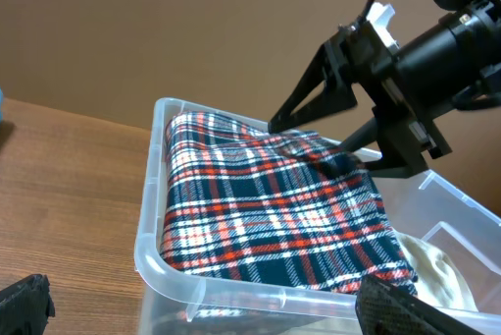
The lateral move that lines the hand up with the container at (x=434, y=212) is 29.7cm right.
The lateral shift required before the jaws line up with the plaid cloth at (x=275, y=221) is 5.4cm right.
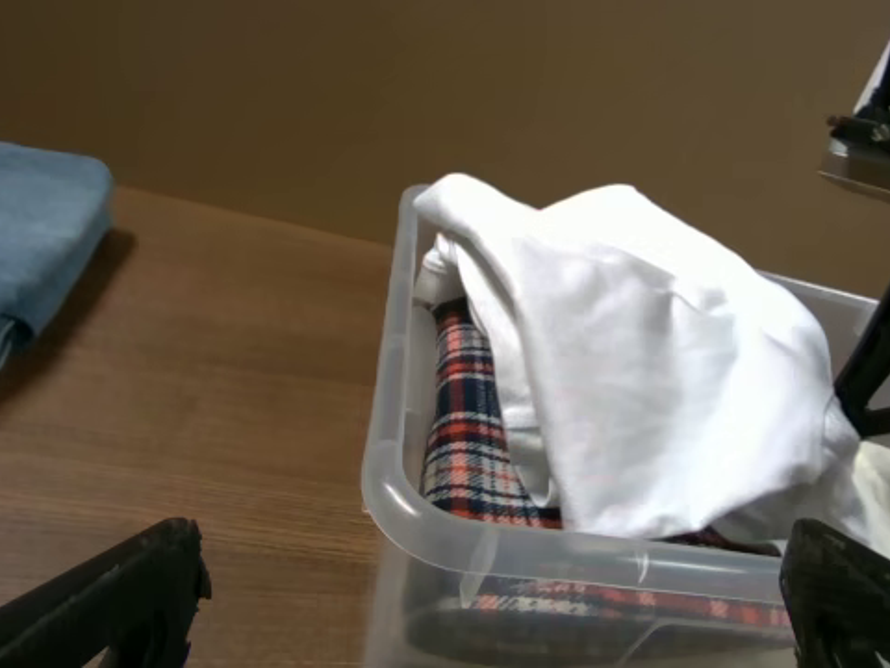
The lateral move that lines the hand up with the plaid cloth at (x=559, y=622) is 1.9cm right.
The lateral shift required before the jaws line up with the blue cloth at (x=6, y=221) is 30.1cm left.
